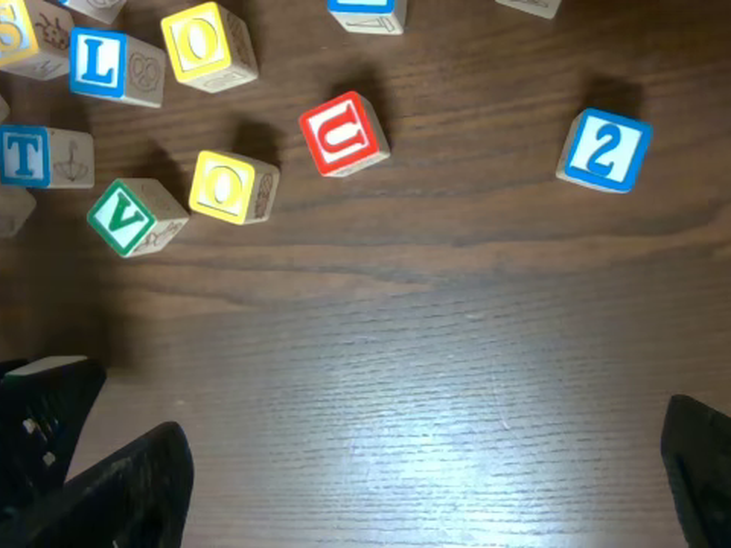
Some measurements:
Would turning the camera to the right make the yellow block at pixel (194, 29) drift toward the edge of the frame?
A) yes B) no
A
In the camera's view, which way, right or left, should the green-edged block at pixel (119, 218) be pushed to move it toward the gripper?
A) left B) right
B
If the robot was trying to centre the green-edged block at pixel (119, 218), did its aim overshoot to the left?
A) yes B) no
B
